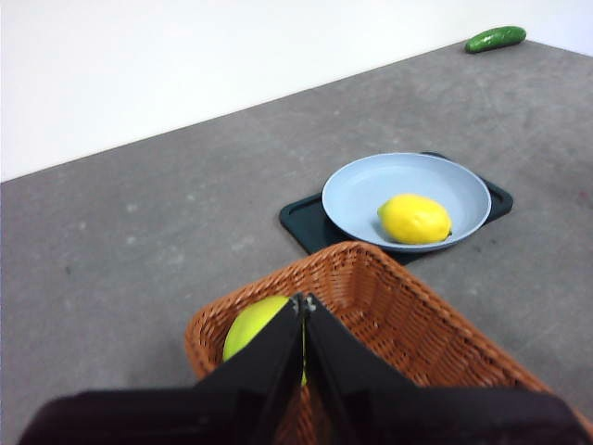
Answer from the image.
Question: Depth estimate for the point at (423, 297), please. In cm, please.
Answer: ~35.6 cm.

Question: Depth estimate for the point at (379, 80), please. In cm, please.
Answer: ~89.7 cm.

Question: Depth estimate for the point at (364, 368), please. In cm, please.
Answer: ~8.6 cm.

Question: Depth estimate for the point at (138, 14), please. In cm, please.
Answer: ~65.0 cm.

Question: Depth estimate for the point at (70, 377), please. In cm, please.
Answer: ~39.5 cm.

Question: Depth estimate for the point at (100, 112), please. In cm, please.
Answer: ~69.8 cm.

